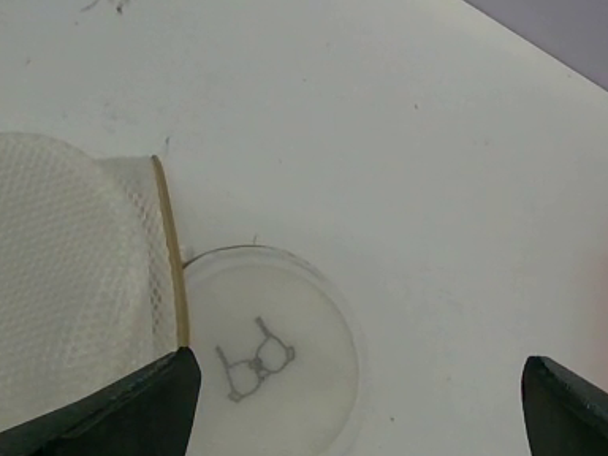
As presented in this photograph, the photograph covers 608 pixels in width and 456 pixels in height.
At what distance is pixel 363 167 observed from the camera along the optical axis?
0.504m

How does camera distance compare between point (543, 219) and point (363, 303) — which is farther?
point (543, 219)

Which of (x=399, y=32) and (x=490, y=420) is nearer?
(x=490, y=420)

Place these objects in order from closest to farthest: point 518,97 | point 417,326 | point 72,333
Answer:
point 72,333 → point 417,326 → point 518,97

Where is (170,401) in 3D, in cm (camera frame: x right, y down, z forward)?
(-2.8, 3.7, 13.3)

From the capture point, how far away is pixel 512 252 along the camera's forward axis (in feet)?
1.811

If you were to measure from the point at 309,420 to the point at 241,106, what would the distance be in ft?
0.755

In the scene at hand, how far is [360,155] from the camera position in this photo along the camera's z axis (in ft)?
1.660

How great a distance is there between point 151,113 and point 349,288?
0.183 meters

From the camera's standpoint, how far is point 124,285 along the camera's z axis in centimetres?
28.3

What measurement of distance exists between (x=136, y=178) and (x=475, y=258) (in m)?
0.295

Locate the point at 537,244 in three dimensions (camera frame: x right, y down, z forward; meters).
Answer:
(0.222, 0.015, 0.571)

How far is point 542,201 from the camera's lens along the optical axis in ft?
1.943

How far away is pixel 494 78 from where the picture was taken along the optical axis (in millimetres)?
612

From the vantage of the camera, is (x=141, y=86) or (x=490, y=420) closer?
(x=141, y=86)

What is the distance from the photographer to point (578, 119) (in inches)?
25.91

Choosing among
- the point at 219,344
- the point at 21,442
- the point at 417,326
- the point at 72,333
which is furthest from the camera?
the point at 417,326

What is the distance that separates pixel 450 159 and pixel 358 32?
0.134m

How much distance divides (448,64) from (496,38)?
8.3cm

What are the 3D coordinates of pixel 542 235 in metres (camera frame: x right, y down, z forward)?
(0.230, 0.006, 0.578)

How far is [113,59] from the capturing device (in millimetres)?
437

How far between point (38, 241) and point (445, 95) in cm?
39.4

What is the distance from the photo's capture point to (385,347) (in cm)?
46.2
